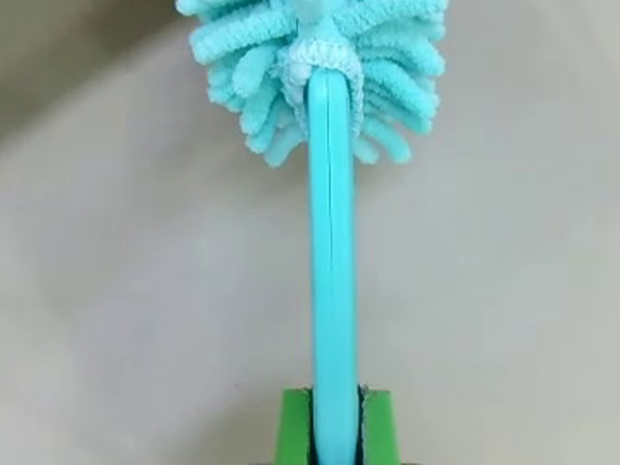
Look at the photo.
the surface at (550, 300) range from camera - 27 centimeters.
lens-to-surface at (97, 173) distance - 28 centimeters.
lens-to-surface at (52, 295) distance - 27 centimeters.
